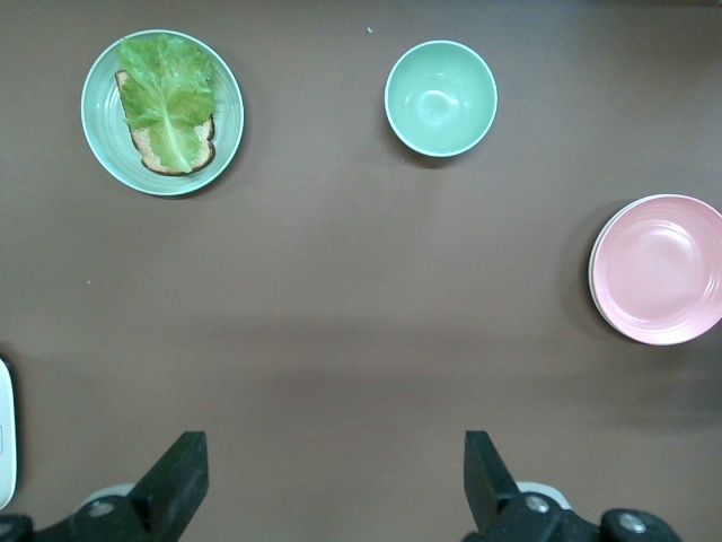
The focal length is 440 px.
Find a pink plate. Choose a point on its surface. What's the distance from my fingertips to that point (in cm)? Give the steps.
Where the fingertips would meet: at (337, 441), depth ≈ 16.4 cm
Pink plate: at (660, 270), depth ≈ 58.7 cm
Forward = object depth - fingertip depth = 58.7 - 16.4 = 42.3 cm
Right of the fingertips ≈ 41.1 cm
Down from the fingertips ≈ -7.0 cm
Total distance = sqrt(forward^2 + right^2 + down^2) = sqrt(42.3^2 + 41.1^2 + (-7.0)^2) = 59.4 cm
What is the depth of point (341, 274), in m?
0.586
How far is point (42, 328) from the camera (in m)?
0.586
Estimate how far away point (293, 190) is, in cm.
57.4
